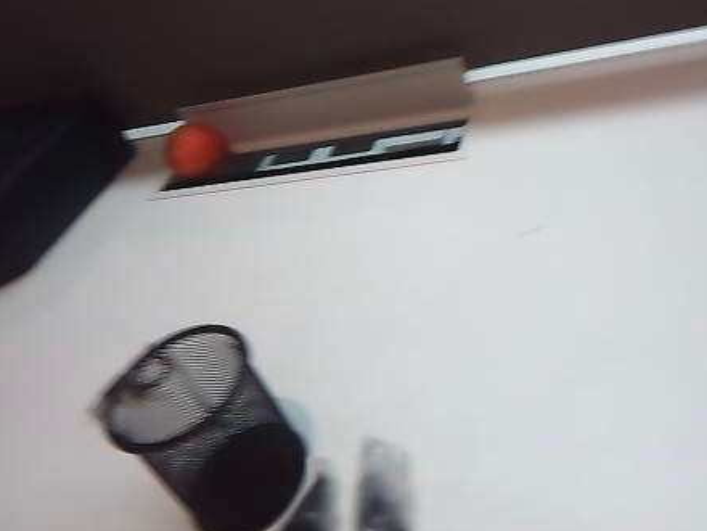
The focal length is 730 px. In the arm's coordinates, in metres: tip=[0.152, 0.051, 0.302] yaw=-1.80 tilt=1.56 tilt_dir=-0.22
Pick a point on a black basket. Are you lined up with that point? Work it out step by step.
Black basket: at (201, 432)
Where the gripper would land, going straight down: below the image
Error right in the image: about -0.182 m
Error up in the image: about 0.206 m
Image right, in the arm's axes = (cos(yaw), sin(yaw)) = (cos(-1.80), sin(-1.80)) = (-0.227, -0.974)
Image up, in the arm's axes = (-sin(yaw), cos(yaw)) = (0.974, -0.227)
Move = error right * image right + error up * image up = -0.182 * (-0.227, -0.974) + 0.206 * (0.974, -0.227) = (0.242, 0.131) m
Goal = tip + move = (0.152, 0.051) + (0.242, 0.131) = (0.394, 0.182) m
Distance to move = sqrt(0.242^2 + 0.131^2) = 0.275 m
Lined up (within 0.02 m)? 0.275 >= 0.02, so no
